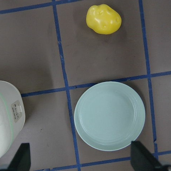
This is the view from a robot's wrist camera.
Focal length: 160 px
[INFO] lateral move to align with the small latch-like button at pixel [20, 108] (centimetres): left by 13
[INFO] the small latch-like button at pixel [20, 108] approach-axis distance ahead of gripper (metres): 0.25
